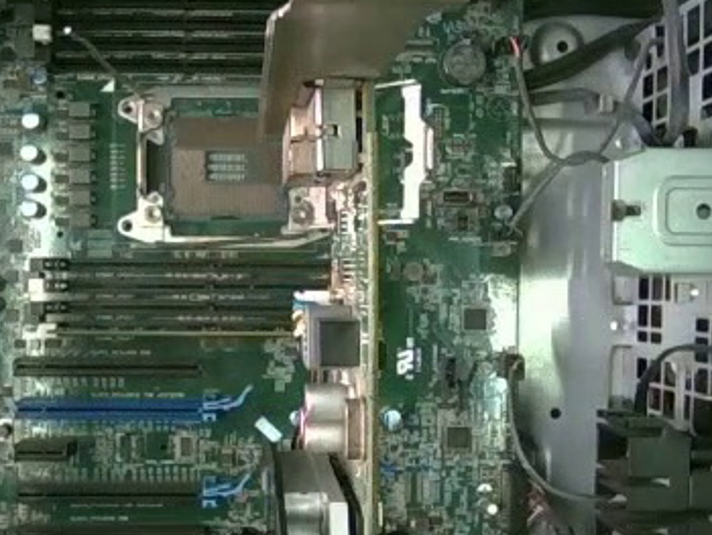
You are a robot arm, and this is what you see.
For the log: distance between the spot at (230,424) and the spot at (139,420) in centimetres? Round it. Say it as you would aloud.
Four centimetres.
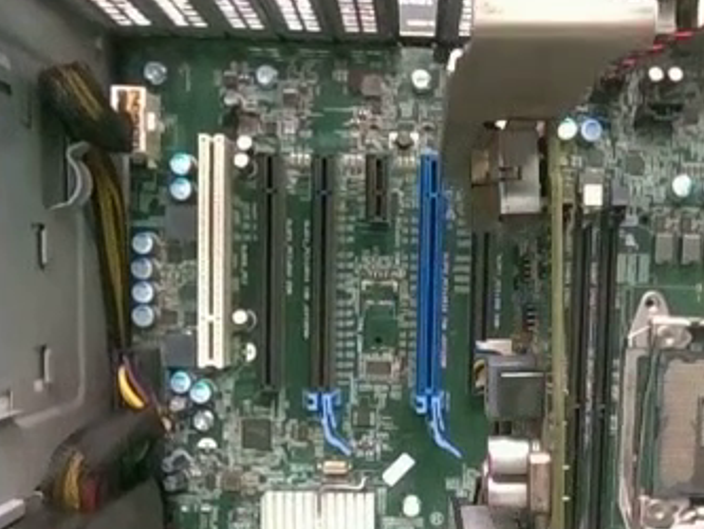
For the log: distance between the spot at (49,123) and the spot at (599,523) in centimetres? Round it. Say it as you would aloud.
Twenty-four centimetres.
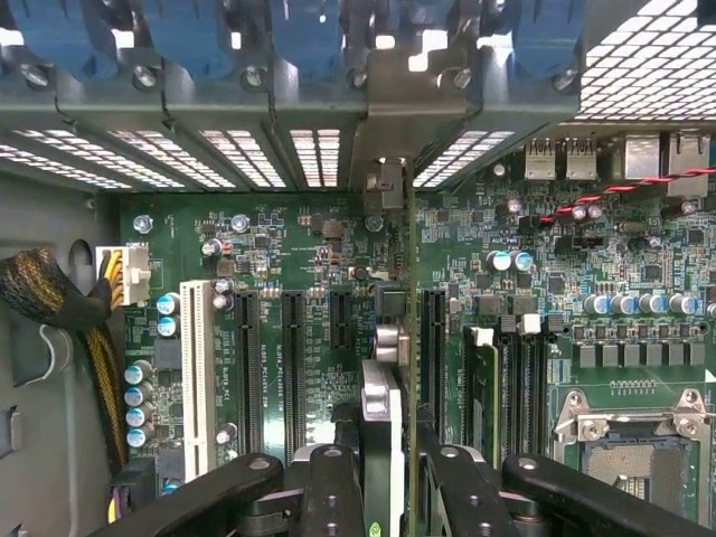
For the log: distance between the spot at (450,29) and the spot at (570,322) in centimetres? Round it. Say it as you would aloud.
Sixteen centimetres.
